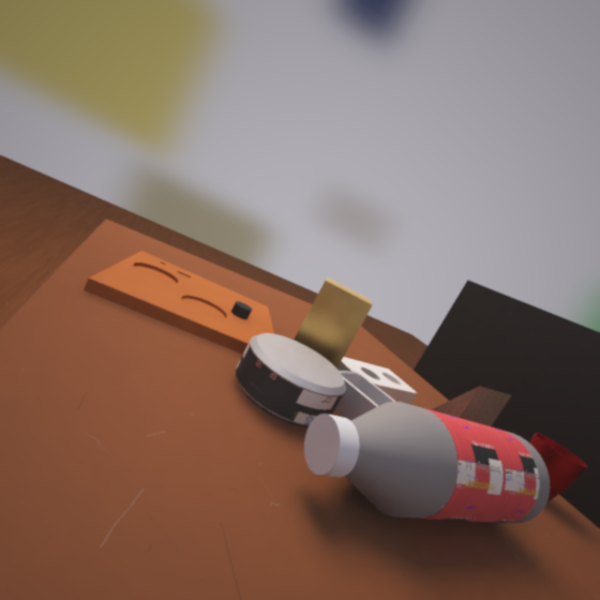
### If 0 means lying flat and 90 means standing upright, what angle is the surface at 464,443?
30 deg

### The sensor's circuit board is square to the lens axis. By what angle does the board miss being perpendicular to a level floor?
10 deg

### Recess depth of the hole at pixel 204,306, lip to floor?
0.4 centimeters

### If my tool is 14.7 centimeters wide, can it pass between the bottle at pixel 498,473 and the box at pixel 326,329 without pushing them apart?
no

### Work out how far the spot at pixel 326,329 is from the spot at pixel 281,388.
11.5 centimeters

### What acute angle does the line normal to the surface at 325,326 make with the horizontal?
0 deg

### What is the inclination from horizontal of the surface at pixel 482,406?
90 deg

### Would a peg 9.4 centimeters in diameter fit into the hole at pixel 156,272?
no

